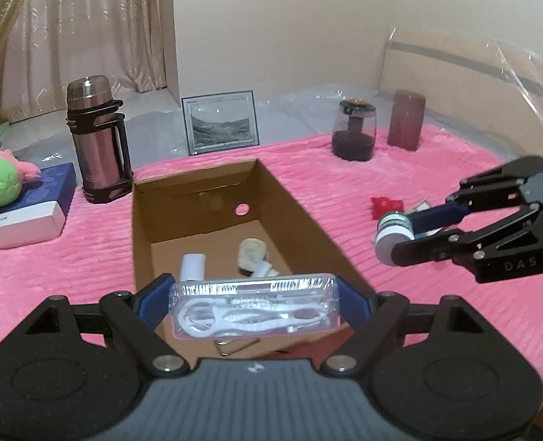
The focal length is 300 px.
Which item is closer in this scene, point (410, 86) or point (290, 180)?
point (290, 180)

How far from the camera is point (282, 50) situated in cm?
129.5

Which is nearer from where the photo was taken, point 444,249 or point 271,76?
point 444,249

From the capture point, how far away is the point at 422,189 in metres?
0.661

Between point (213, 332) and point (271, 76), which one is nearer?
point (213, 332)

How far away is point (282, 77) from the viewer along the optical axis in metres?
1.373

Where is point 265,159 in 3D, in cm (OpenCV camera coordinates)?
(-1.5, -15.7, 75.0)

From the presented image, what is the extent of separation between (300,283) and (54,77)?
2124 mm

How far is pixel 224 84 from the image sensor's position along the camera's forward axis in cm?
127.4

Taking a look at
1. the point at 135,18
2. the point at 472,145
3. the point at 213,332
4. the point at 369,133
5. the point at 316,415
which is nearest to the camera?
the point at 316,415

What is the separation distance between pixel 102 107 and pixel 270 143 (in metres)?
0.506

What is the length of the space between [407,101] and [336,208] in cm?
50.9

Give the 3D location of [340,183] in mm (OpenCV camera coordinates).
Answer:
(158, -83, 665)

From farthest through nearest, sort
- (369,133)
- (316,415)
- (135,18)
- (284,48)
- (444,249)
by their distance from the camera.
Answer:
(135,18)
(284,48)
(369,133)
(444,249)
(316,415)

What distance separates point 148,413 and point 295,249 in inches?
15.05

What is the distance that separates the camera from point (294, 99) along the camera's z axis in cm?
126.0

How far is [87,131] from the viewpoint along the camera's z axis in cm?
51.1

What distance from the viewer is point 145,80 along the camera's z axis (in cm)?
165.1

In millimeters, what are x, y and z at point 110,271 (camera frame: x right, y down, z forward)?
(-267, 88, 439)

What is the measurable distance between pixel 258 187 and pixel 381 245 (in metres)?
0.325

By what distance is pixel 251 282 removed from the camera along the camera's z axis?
14.2 centimetres

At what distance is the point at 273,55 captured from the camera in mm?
1291

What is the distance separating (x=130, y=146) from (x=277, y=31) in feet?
3.002
